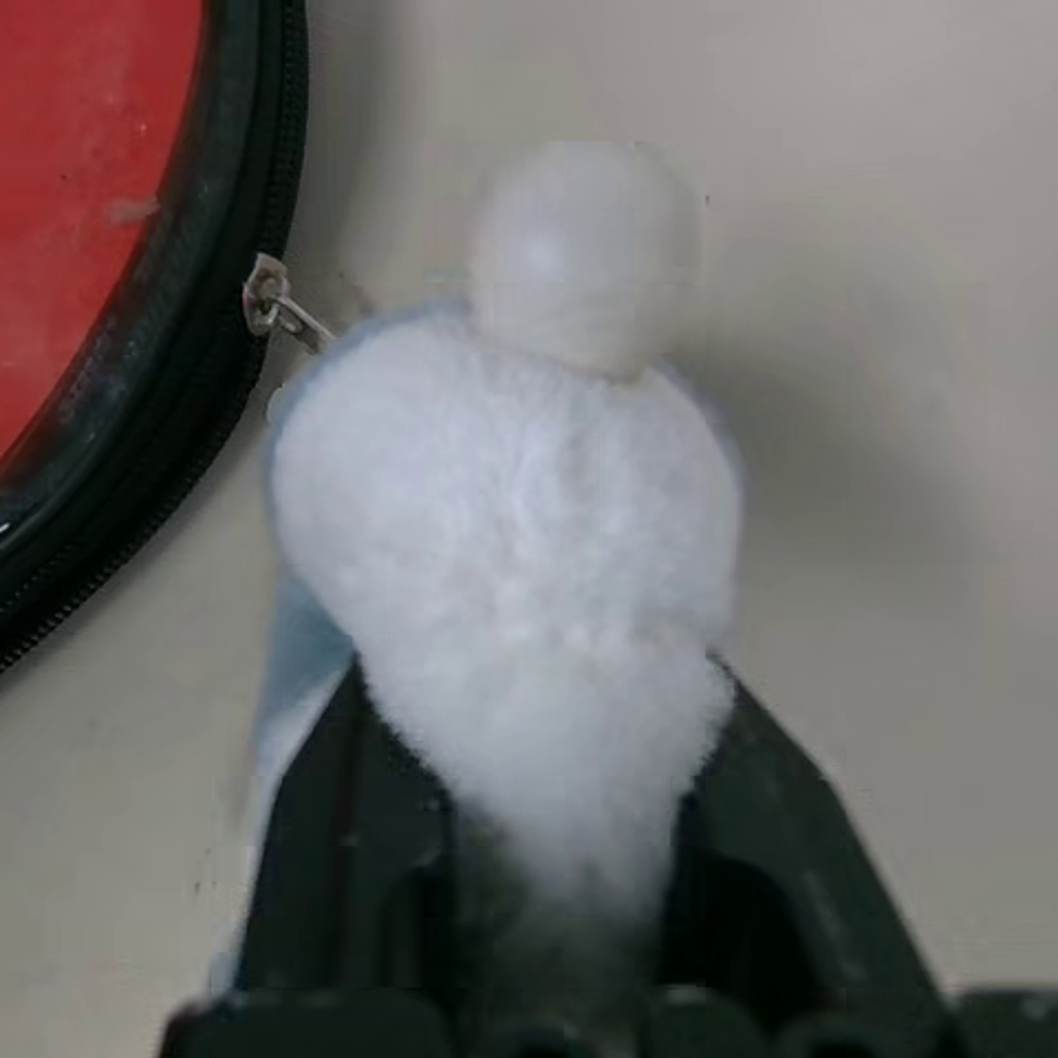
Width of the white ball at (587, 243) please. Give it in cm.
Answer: 1.8cm
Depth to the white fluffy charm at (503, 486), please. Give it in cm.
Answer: 6.6cm
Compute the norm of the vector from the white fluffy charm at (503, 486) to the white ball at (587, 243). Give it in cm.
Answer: 1.9cm
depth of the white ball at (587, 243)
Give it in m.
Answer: 0.065m
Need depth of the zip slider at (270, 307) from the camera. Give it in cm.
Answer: 14.0cm
